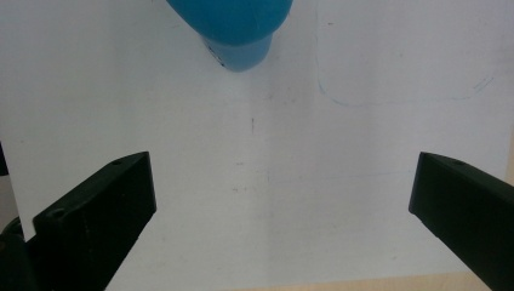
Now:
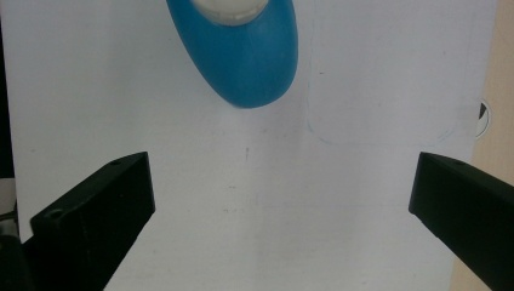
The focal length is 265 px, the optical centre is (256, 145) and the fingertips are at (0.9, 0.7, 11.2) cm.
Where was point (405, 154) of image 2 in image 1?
[433, 111]
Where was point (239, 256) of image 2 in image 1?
[254, 238]
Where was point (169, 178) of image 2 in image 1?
[170, 160]
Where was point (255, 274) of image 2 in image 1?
[272, 256]
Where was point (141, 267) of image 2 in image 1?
[151, 256]
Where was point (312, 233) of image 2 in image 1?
[330, 208]
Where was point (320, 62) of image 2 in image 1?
[328, 11]
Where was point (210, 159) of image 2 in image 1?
[213, 134]
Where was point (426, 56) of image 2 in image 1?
out of view
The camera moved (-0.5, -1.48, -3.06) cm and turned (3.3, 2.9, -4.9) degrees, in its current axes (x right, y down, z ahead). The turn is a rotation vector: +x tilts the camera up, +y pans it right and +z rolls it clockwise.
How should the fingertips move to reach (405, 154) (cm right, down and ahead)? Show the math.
In image 1: (433, 111)
Lens distortion: small
Without the rotation = (433, 111) rotated by (-3.3, -2.9, 4.9) degrees = (415, 141)
Shift in y = 141 - 154 = -13 px
Pixels from centre = 141 - 145 = -4 px
Depth = (focal length * move down - pixels from centre * move ahead) / shift = (265 * (-1.48) - (-4) * (-3.06)) / (-13) = (-392.2 - 12.24) / (-13) = -404.44 / (-13) = 31.1 cm
Right of the camera ≈ 17.7 cm
Down from the camera ≈ 1.1 cm
From the fingertips = (right, down, depth) - fingertips = (17.7, 1.1, 31.1) - (0.9, 0.7, 11.2) = (16.8, 0.4, 19.9) cm
If I closed now, would that point be between the fingertips? no
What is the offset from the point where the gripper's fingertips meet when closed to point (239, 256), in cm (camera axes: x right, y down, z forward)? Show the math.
In image 1: (254, 238)
Lens distortion: small
Without the rotation = (254, 238) rotated by (-3.3, -2.9, 4.9) degrees = (232, 255)
Shift in x = 232 - 239 = -7 px, too small to triangulate
Depth ≈ 30.2 cm
Right of the camera ≈ -2.0 cm
Down from the camera ≈ 12.8 cm
From the fingertips = (right, down, depth) - fingertips = (-2.0, 12.8, 30.2) - (0.9, 0.7, 11.2) = (-2.9, 12.1, 19.0) cm
If I closed now, would that point be between the fingertips? no
